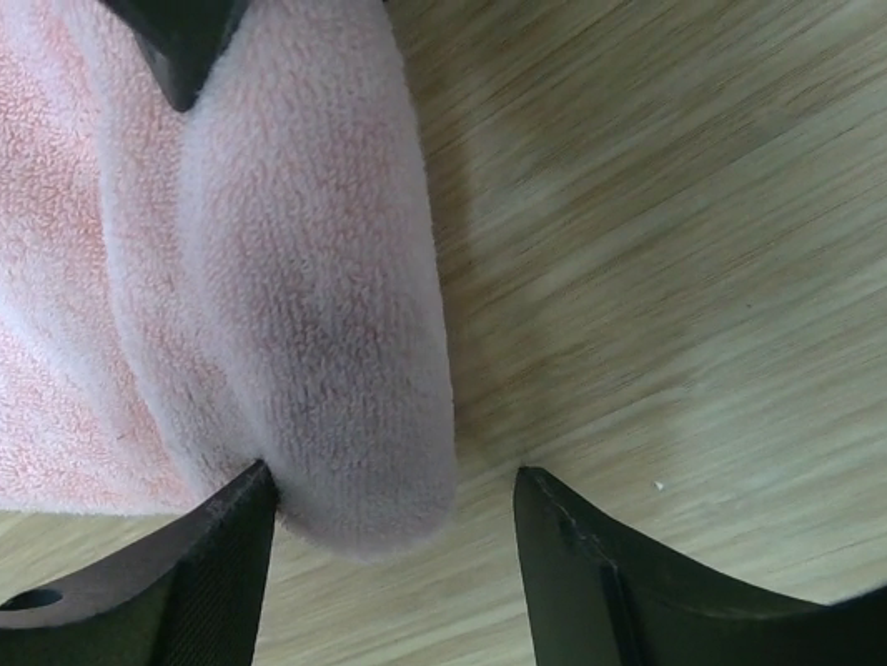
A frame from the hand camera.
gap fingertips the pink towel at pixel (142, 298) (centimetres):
7
